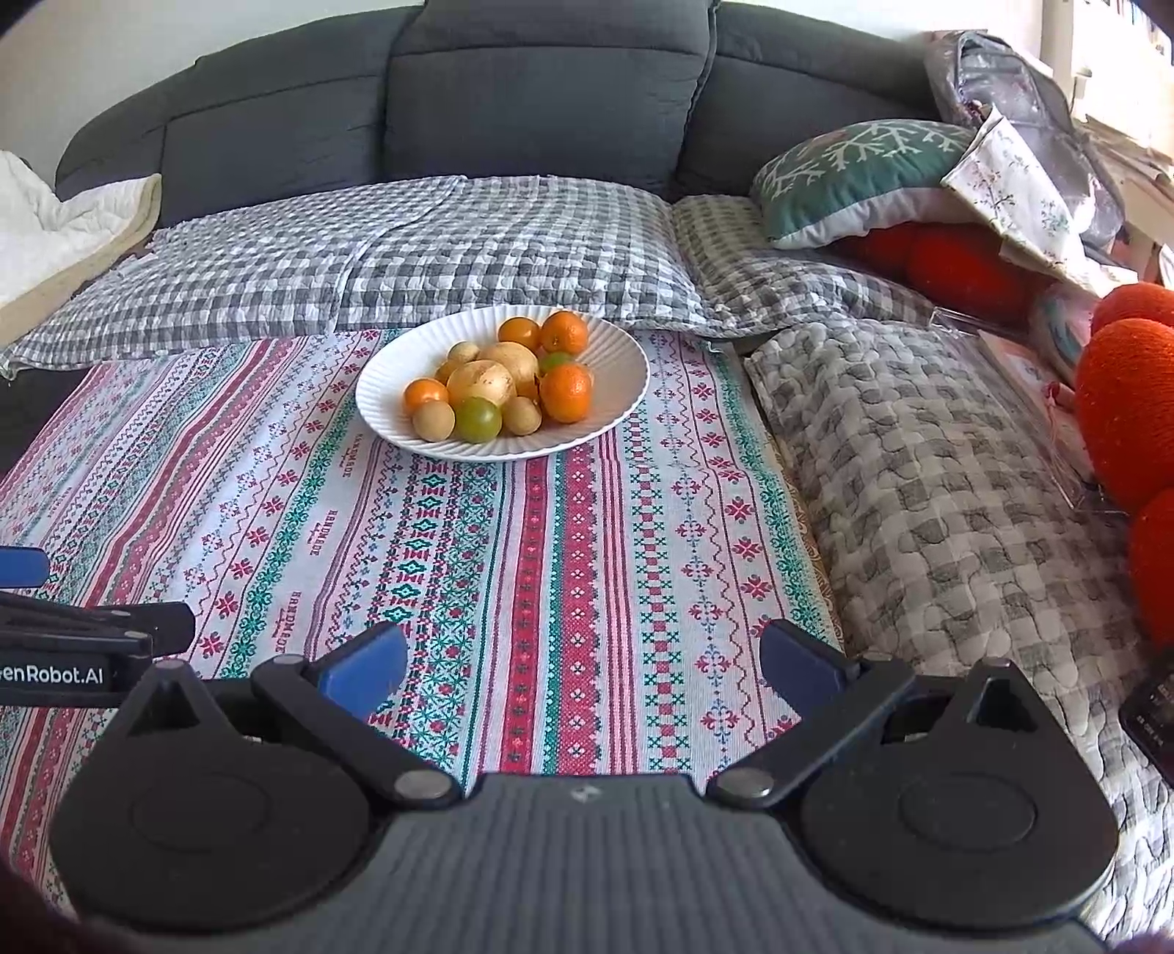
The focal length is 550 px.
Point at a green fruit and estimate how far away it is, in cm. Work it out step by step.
Pixel: (478, 419)
Edges: (456, 420), (502, 420)
Size in the image = 502 - 456 = 46 px
Actual size ~ 2.9 cm
Depth = focal length * actual size / size in the image = 550 * 2.9 / 46 = 34.7 cm
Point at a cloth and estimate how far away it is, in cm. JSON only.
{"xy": [585, 601], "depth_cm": 28.4}
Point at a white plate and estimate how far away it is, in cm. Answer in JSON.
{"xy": [617, 362], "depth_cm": 40.5}
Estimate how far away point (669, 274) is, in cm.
51.9
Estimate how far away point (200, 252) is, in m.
0.606
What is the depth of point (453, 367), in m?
0.393
